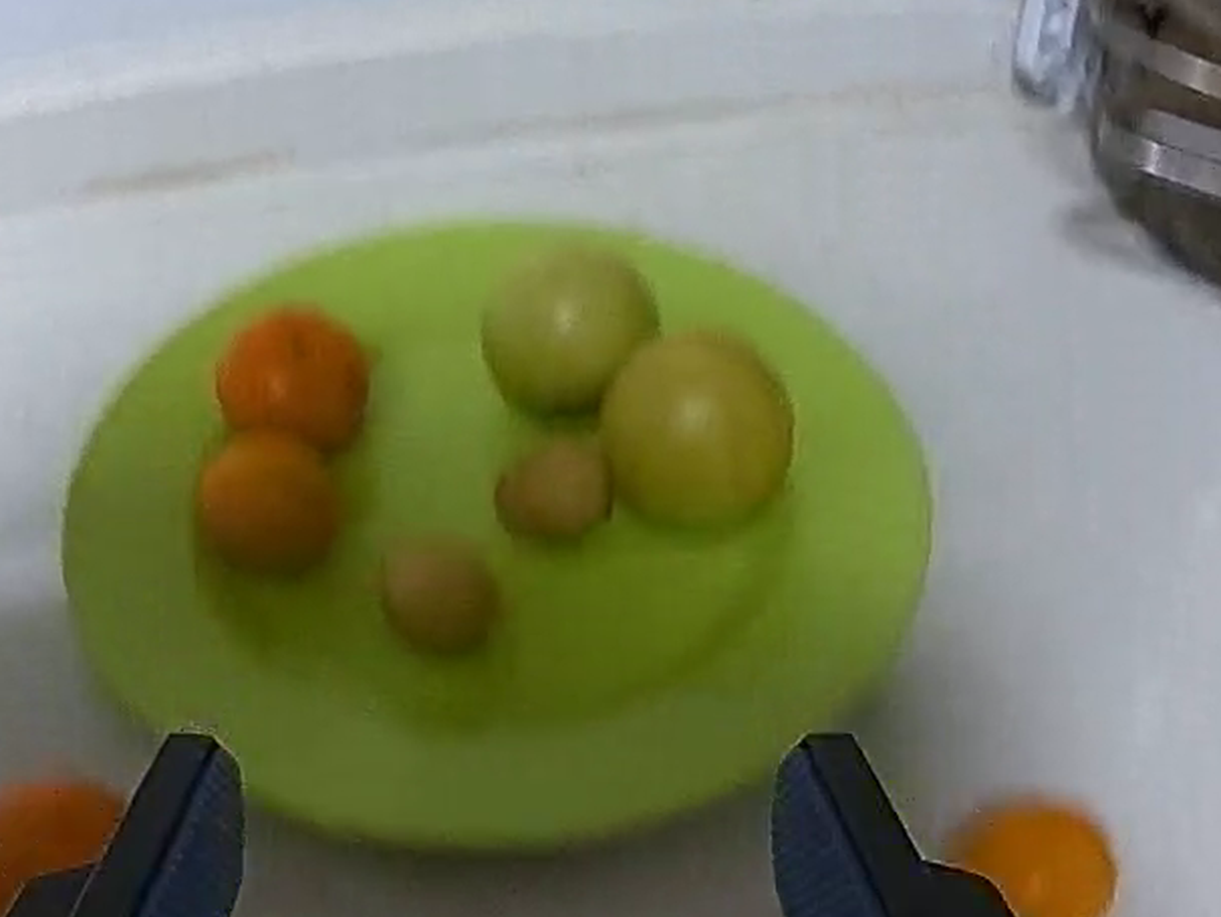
[request] Considering the gripper fingers open to 30 centimeters, is the plate at (651, 672) narrow enough to fit between them? (yes/no)
[reply] Yes.
[request] is the plate at (651, 672) down or up from the orange at (293, 371) in the frame
[reply] down
[request] From the camera's view, does the plate at (651, 672) sit to the right or to the left of the orange at (293, 371)?
[reply] right
